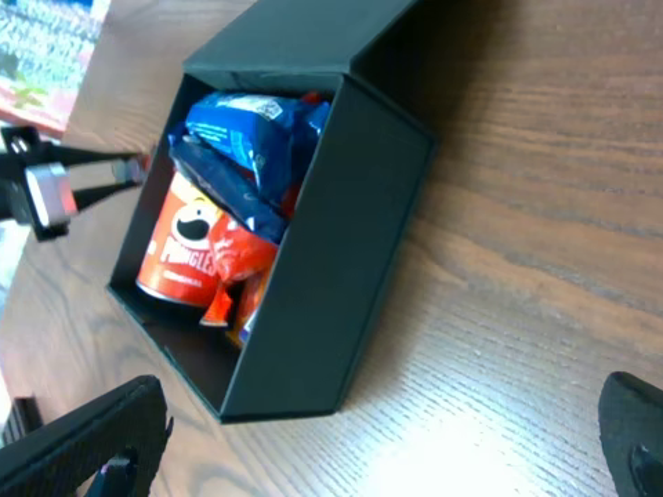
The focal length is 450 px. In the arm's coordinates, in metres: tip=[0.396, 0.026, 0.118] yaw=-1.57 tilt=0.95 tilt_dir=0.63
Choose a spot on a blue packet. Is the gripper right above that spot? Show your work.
Blue packet: pixel (206, 167)
Spot straight below the gripper: (569, 397)
Error right in the picture ≈ -0.164 m
Error up in the picture ≈ 0.125 m
Picture right, in the arm's axes = (cos(yaw), sin(yaw)) = (cos(-1.57), sin(-1.57)) = (0.001, -1.000)
Picture up, in the arm's axes = (-sin(yaw), cos(yaw)) = (1.000, 0.001)
Move = error right × picture right + error up × picture up = -0.164 × (0.001, -1.000) + 0.125 × (1.000, 0.001) = (0.125, 0.164) m
New position = tip + move = (0.396, 0.026) + (0.125, 0.164) = (0.521, 0.190) m
Distance to move = √(0.125² + 0.164²) = 0.206 m
Lined up (within 0.02 m)? 0.206 ≥ 0.02, so no
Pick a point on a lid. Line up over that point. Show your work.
Lid: pixel (289, 36)
Spot straight below the gripper: (569, 397)
Error right in the picture ≈ -0.122 m
Error up in the picture ≈ 0.208 m
Picture right, in the arm's axes = (cos(yaw), sin(yaw)) = (cos(-1.57), sin(-1.57)) = (0.001, -1.000)
Picture up, in the arm's axes = (-sin(yaw), cos(yaw)) = (1.000, 0.001)
Move = error right × picture right + error up × picture up = -0.122 × (0.001, -1.000) + 0.208 × (1.000, 0.001) = (0.208, 0.122) m
New position = tip + move = (0.396, 0.026) + (0.208, 0.122) = (0.604, 0.148) m
Distance to move = √(0.208² + 0.122²) = 0.241 m
Lined up before moving (within 0.02 m)? 0.241 ≥ 0.02, so no
